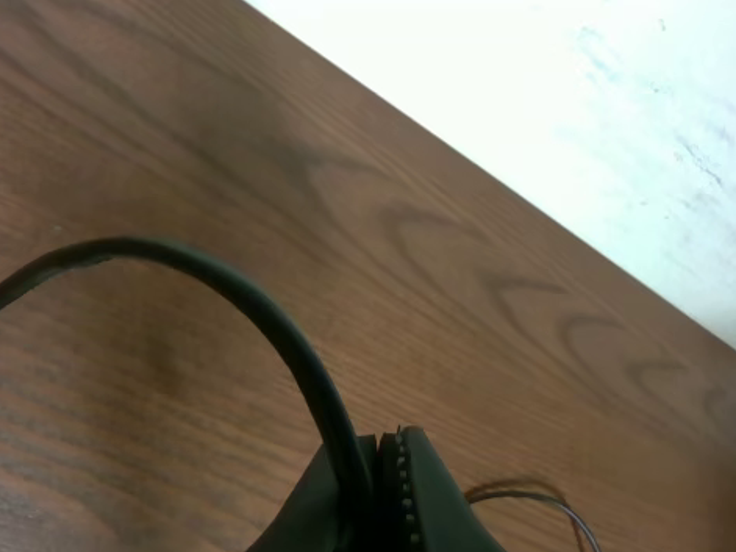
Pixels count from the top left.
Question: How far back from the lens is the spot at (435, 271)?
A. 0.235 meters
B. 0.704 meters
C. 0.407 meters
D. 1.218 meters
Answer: C

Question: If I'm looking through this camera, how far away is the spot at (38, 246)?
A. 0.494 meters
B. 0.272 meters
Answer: B

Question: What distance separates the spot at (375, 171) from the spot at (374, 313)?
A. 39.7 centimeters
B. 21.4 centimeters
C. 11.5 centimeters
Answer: C

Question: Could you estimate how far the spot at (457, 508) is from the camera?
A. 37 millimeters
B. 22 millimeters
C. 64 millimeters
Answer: C

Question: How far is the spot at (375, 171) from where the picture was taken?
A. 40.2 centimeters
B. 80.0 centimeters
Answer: A

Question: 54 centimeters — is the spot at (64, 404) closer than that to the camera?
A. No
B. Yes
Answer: B

